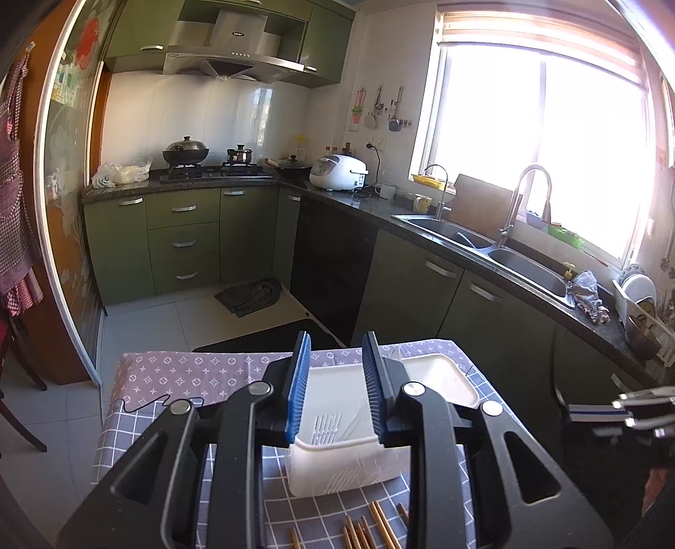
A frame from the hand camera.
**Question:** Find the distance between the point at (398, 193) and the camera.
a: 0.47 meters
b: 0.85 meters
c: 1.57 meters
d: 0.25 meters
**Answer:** c: 1.57 meters

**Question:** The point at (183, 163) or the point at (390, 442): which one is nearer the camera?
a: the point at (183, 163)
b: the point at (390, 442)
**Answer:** b: the point at (390, 442)

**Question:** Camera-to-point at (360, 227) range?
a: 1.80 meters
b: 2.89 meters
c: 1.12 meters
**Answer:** c: 1.12 meters

